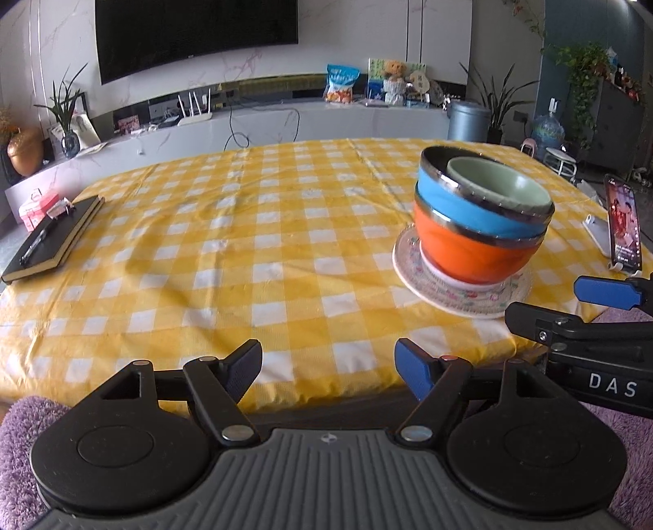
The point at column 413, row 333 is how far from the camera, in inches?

9.7 in

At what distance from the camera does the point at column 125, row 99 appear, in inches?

54.8 in

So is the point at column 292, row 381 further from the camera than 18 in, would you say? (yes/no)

No

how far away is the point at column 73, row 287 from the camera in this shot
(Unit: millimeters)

287 mm

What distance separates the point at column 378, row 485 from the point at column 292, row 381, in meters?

0.177 m

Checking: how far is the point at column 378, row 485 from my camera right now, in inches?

1.8 in

